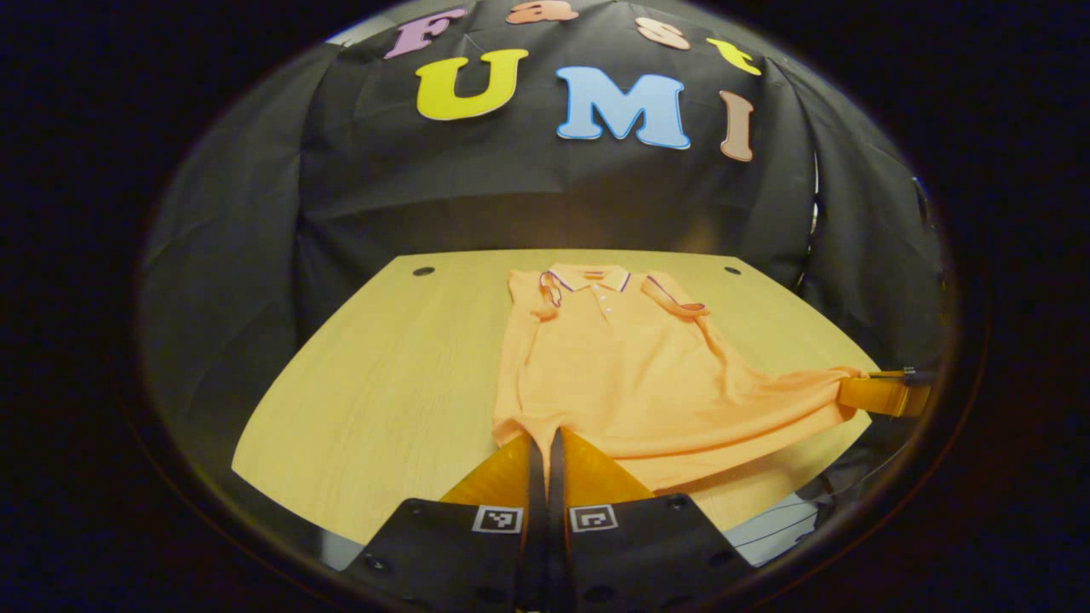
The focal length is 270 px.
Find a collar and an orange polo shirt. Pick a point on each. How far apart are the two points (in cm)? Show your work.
Collar: at (569, 273), depth ≈ 58.7 cm
Orange polo shirt: at (622, 371), depth ≈ 32.5 cm
Difference in the image plane ≈ 18.7 cm
Depth difference = 58.7 - 32.5 = 26.2 cm
Distance = √(difference in the image plane² + depth difference²) = √(18.7² + 26.2²) = 32.2 cm
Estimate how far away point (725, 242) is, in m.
0.73
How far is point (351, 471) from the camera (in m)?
0.18
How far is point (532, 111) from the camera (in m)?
0.54
